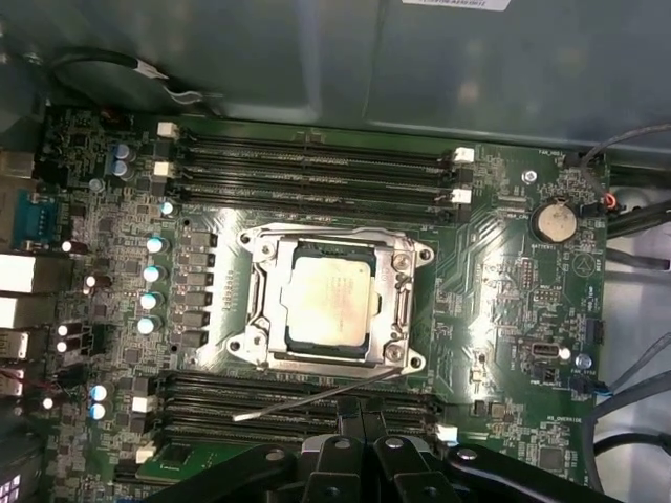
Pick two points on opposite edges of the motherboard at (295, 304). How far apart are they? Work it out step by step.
Physical span ≈ 28.7 cm
Endpoints: (56, 304), (601, 304)
Span in pixels = 601 − 56 = 545 px
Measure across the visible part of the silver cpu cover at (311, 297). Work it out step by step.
Physical span ≈ 8.2 cm
Endpoints: (250, 293), (411, 306)
Span in pixels = √((411 − 250)² + (306 − 293)²) = 162 px
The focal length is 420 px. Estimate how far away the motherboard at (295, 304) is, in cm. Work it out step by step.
Distance from the camera = focal length × physical span / span in pixels = 420 × 28.7 / 545 = 22.1 cm
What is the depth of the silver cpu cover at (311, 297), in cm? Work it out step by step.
Distance from the camera = focal length × physical span / span in pixels = 420 × 8.2 / 162 = 21.3 cm
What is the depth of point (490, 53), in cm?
14.2
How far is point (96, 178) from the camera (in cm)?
21.9
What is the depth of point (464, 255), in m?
0.218
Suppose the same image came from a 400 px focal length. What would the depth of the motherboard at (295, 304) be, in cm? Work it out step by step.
Distance from the camera = focal length × physical span / span in pixels = 400 × 28.7 / 545 = 21.1 cm
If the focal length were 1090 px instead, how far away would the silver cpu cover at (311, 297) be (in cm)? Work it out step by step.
Distance from the camera = focal length × physical span / span in pixels = 1090 × 8.2 / 162 = 55.2 cm
